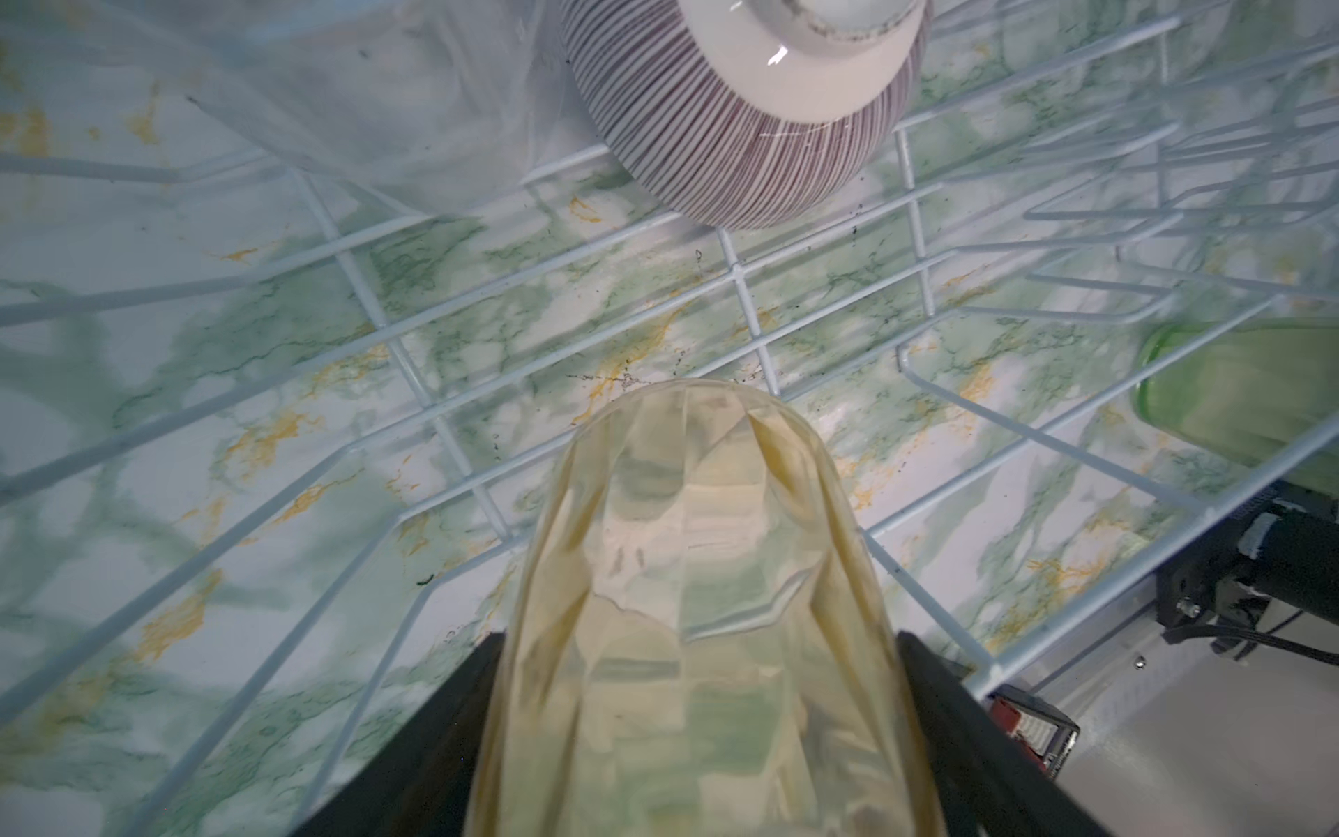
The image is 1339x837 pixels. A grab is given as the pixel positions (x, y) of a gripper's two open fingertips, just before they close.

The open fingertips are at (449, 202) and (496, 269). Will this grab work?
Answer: No

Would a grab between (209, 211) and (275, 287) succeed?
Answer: No

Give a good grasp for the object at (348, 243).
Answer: [[303, 211], [350, 303]]

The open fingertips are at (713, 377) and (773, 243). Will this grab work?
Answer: Yes

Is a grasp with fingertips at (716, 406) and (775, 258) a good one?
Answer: Yes

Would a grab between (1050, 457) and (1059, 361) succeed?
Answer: Yes

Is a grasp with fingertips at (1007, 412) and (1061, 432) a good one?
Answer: No

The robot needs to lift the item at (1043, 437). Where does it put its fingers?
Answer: [[1024, 458], [1032, 392]]

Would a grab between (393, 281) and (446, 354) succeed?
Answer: Yes

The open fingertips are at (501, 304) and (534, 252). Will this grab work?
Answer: No

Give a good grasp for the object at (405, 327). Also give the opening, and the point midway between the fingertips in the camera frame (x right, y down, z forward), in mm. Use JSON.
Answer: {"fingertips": [[474, 250], [510, 325]], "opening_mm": 26, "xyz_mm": [-71, -32, 162]}

